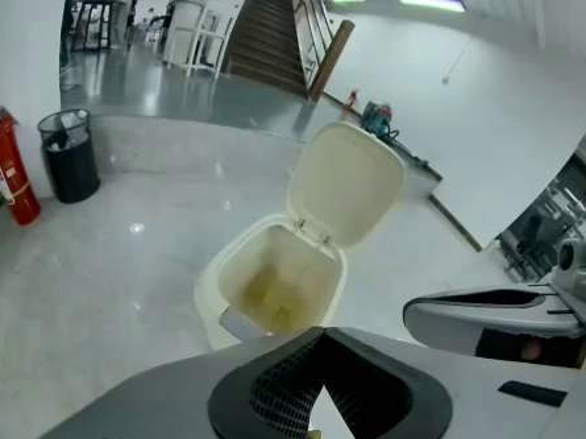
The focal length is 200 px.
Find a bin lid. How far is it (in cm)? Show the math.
Pixel: (346, 181)
Edges: (301, 157), (386, 210)
Size in pixels = √((386 − 301)² + (210 − 157)²) = 100 px
Actual size ≈ 18.3 cm
Distance = focal length × actual size / size in pixels = 200 × 18.3 / 100 = 36.6 cm
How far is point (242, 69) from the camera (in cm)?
205.5
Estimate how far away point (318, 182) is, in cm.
37.4
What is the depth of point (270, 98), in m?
1.719
